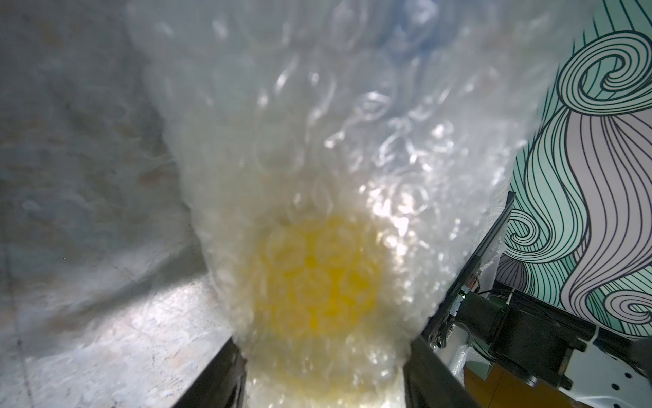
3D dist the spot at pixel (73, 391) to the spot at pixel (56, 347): 21 millimetres.
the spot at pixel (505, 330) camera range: 344 millimetres.
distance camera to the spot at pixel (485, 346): 361 millimetres.
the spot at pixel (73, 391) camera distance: 88 millimetres.
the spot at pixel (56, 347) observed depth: 82 millimetres.
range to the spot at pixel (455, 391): 63 millimetres.
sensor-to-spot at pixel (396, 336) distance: 83 millimetres.
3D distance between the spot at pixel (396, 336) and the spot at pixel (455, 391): 22 millimetres.
